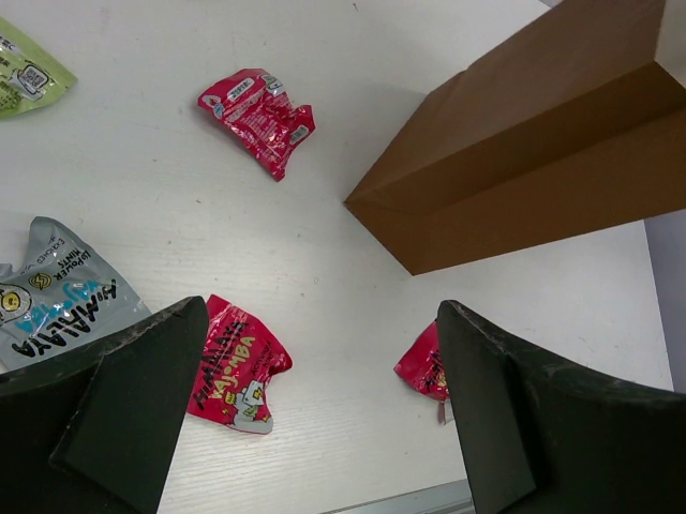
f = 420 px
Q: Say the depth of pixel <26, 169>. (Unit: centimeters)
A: 29.8 centimeters
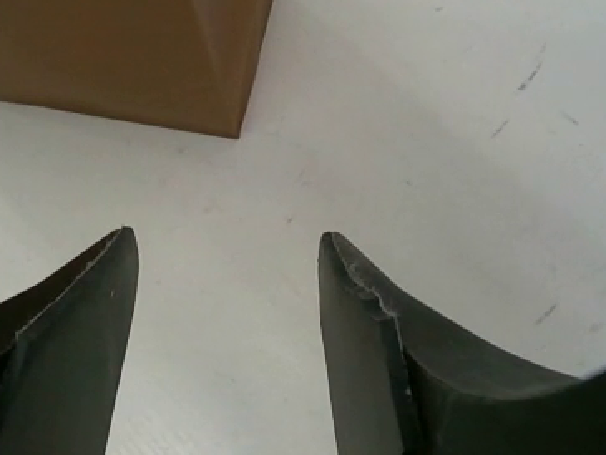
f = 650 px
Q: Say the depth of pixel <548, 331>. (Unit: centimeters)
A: 34.3 centimeters
